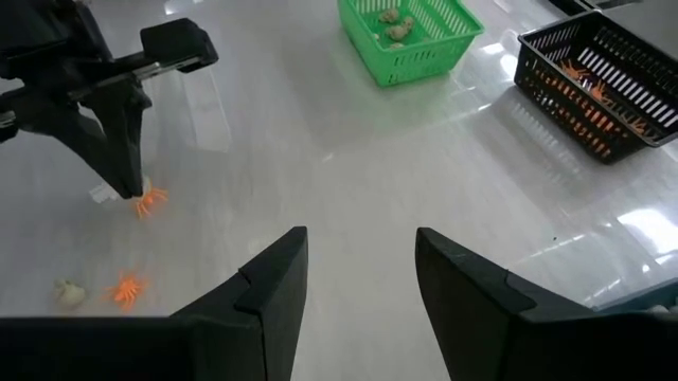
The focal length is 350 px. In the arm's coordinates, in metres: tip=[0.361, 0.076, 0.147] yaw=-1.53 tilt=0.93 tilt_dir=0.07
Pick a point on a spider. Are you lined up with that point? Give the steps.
Spider: at (150, 199)
Spot straight below the gripper: (359, 336)
Gap right in the picture: about -0.175 m
Gap up in the picture: about 0.107 m
Picture right, in the arm's axes = (cos(yaw), sin(yaw)) = (cos(-1.53), sin(-1.53)) = (0.041, -0.999)
Picture up, in the arm's axes = (-sin(yaw), cos(yaw)) = (0.999, 0.041)
Move = gap right * picture right + gap up * picture up = -0.175 * (0.041, -0.999) + 0.107 * (0.999, 0.041) = (0.100, 0.179) m
New position = tip + move = (0.361, 0.076) + (0.100, 0.179) = (0.461, 0.255) m
Distance to move = sqrt(0.100^2 + 0.179^2) = 0.205 m
Lined up (within 0.02 m)? 0.205 >= 0.02, so no
